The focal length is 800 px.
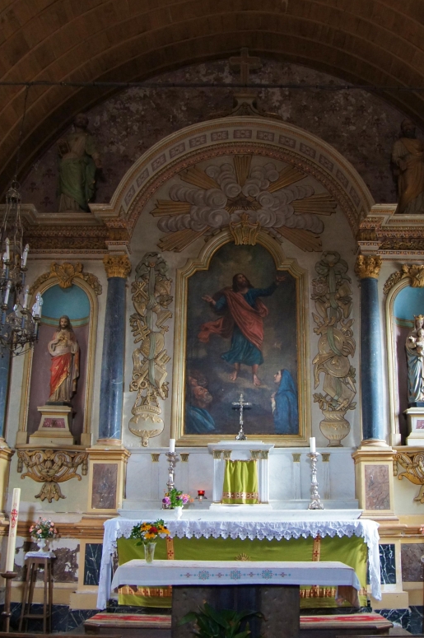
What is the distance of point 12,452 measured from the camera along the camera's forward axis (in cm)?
1124

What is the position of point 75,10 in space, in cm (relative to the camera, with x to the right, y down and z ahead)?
(-189, -428, 1121)

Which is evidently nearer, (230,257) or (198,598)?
(198,598)

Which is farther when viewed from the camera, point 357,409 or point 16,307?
point 357,409

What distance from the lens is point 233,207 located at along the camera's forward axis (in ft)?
41.4

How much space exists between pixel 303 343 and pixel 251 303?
101 centimetres

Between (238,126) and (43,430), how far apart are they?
532 centimetres

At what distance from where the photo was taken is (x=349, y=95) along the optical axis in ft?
42.4

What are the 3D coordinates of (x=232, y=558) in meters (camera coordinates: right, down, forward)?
(0.24, 2.80, 9.32)

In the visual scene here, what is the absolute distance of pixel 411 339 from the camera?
11.5m

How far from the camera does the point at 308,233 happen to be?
12.4 meters

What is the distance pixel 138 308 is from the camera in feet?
39.9

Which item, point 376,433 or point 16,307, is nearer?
point 16,307

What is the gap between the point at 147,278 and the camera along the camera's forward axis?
1233 centimetres

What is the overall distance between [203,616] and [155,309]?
6.60 metres

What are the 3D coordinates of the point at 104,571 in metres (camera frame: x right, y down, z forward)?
(-1.26, 2.95, 9.36)

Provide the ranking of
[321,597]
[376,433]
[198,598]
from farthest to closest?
[376,433] → [321,597] → [198,598]

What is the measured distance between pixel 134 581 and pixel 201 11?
8535mm

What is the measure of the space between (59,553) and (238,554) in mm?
2845

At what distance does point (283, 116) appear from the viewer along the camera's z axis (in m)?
12.8

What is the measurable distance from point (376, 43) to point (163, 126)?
353cm

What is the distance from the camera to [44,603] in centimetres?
1023

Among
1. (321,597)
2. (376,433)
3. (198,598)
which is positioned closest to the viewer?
(198,598)
